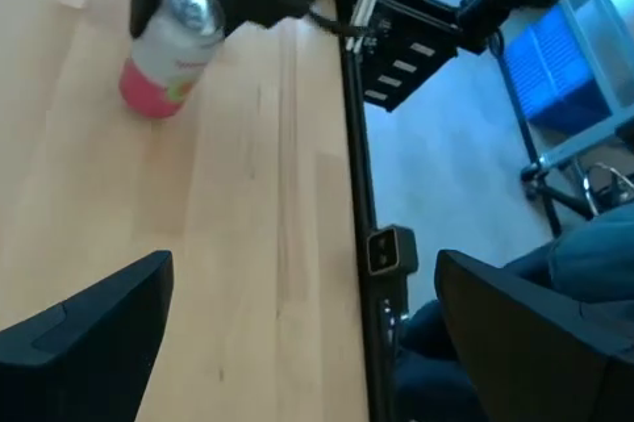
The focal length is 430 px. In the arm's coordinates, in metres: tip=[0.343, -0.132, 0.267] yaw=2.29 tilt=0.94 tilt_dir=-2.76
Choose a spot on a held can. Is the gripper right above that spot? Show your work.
Held can: pixel (166, 63)
Going straight down, the gripper lands at: (132, 379)
Error right in the image ≈ -0.021 m (measured parallel to the ground, though from here the point appears right of the landing spot)
Error up in the image ≈ 0.231 m
Image right, in the arm's axes = (cos(yaw), sin(yaw)) = (cos(2.29), sin(2.29)) = (-0.659, 0.752)
Image up, in the arm's axes = (-sin(yaw), cos(yaw)) = (-0.752, -0.659)
Move = error right × image right + error up × image up = -0.021 × (-0.659, 0.752) + 0.231 × (-0.752, -0.659) = (-0.160, -0.168) m
Target = tip + move = (0.343, -0.132) + (-0.160, -0.168) = (0.183, -0.300) m
Distance to move = √((-0.160)² + (-0.168)²) = 0.232 m
Lined up (within 0.02 m)? 0.232 ≥ 0.02, so no
